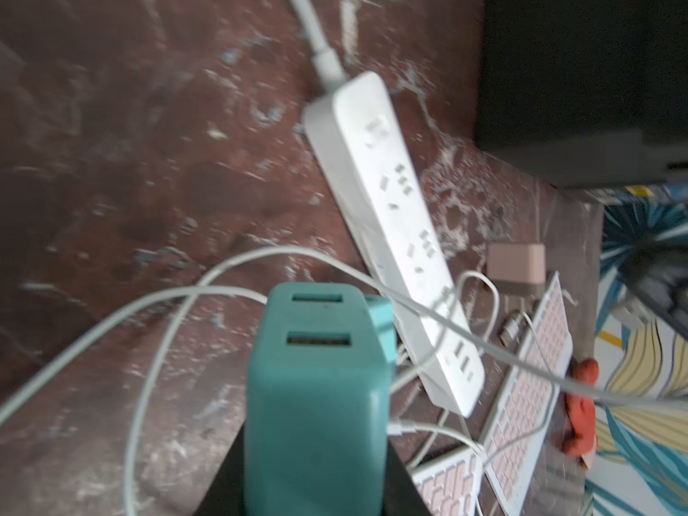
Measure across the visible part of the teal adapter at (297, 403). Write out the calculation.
Physical size ~ 2.5 cm
Edge pixels: (246, 401), (389, 407)
Size in pixels = sqrt((389 - 246)**2 + (407 - 401)**2) = 143 px
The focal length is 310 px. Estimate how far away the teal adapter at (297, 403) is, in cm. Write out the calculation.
Depth = focal length * physical size / size in pixels = 310 * 2.5 / 143 = 5.4 cm
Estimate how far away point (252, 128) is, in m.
0.146
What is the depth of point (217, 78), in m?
0.135
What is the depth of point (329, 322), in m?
0.067
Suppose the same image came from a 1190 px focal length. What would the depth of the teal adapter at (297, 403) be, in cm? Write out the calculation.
Depth = focal length * physical size / size in pixels = 1190 * 2.5 / 143 = 20.8 cm
